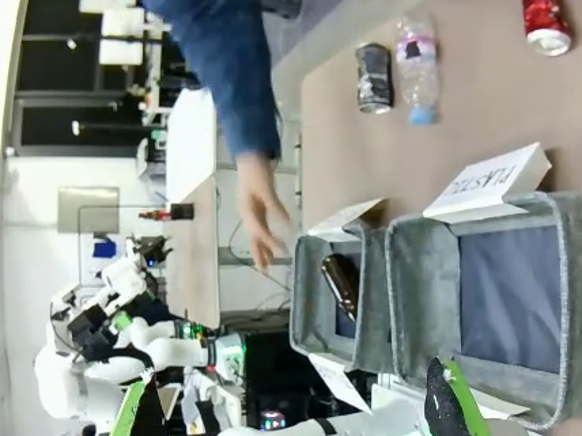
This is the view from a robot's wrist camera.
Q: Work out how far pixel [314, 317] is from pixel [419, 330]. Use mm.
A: Estimated: 232 mm.
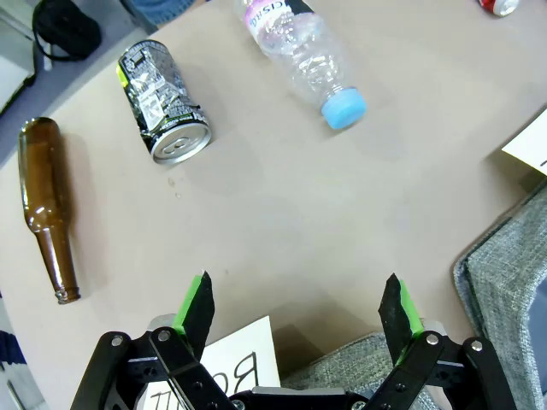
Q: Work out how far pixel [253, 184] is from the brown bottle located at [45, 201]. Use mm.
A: Estimated: 209 mm.
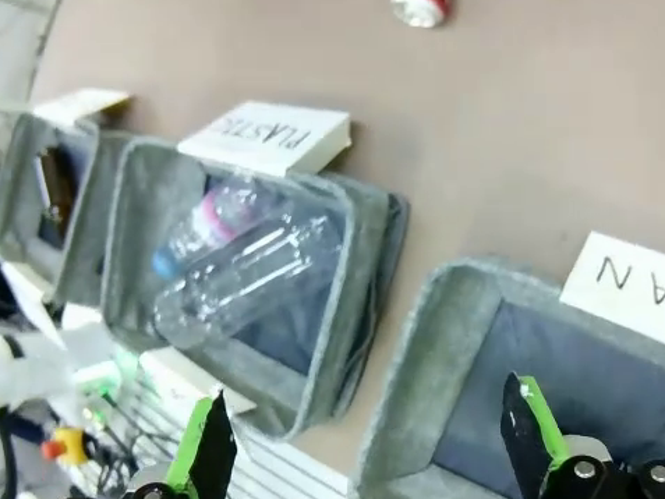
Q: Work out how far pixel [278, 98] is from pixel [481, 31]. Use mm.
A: Estimated: 197 mm.
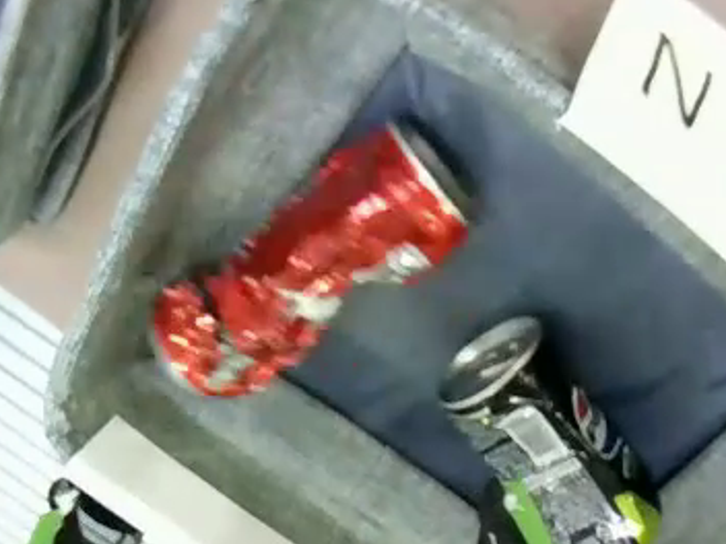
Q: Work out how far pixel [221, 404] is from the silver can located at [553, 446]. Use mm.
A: Estimated: 128 mm.
